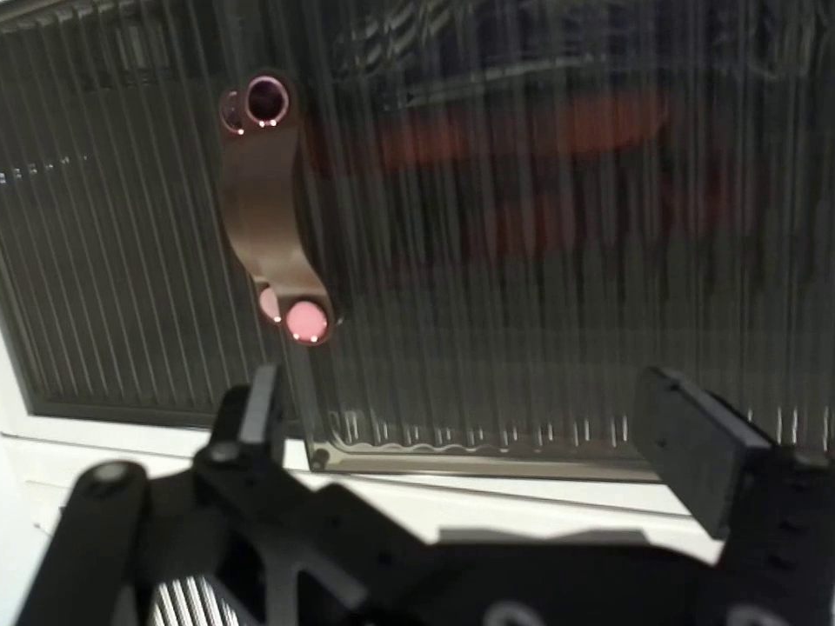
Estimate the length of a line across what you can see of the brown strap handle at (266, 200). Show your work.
Physical span ≈ 10.1 cm
Edges: (247, 79), (289, 336)
Span in pixels = √((289 - 247)² + (336 - 79)²) = 260 px
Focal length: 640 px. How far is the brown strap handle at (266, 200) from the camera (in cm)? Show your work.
Distance from the camera = focal length · physical span / span in pixels = 640 · 10.1 / 260 = 24.9 cm
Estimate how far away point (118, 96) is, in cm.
27.2
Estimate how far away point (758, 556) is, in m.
0.08
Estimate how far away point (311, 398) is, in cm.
29.1
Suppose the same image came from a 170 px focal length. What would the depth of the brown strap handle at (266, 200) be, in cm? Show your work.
Distance from the camera = focal length · physical span / span in pixels = 170 · 10.1 / 260 = 6.6 cm
